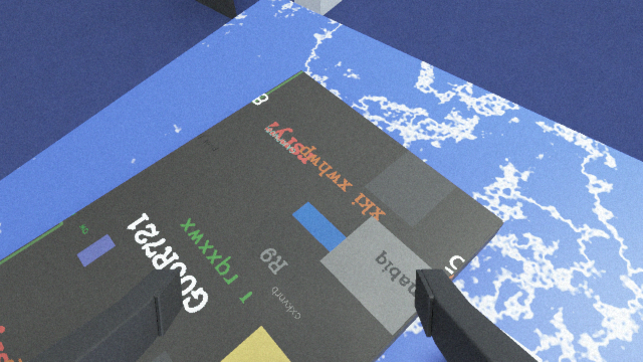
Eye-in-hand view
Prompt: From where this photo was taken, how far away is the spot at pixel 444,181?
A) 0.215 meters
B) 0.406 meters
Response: A)

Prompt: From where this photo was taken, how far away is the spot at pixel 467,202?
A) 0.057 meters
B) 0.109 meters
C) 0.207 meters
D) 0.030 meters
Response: C)

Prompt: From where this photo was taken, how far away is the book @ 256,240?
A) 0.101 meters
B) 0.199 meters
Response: B)

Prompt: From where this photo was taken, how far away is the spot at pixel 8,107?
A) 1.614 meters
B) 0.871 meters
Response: A)

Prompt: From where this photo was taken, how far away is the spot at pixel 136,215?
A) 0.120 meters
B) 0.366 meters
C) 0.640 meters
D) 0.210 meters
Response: D)

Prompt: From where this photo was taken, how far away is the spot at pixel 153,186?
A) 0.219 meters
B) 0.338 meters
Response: A)

